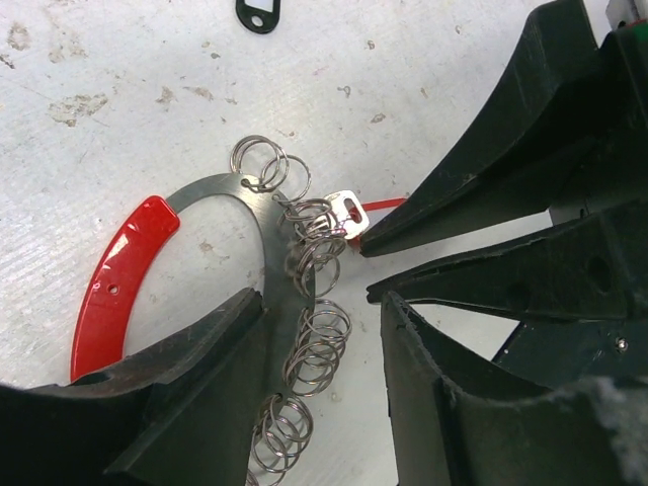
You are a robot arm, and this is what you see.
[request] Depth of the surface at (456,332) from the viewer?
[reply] Maybe 25.2 cm.
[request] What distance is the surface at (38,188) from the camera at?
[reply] The camera is 16.7 cm from the surface at (38,188).
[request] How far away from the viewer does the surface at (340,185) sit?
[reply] About 23.0 cm.
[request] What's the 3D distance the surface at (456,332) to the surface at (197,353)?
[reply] Close to 19.5 cm.
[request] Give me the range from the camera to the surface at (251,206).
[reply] Roughly 20.4 cm.
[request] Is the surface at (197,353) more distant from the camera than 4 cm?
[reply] yes
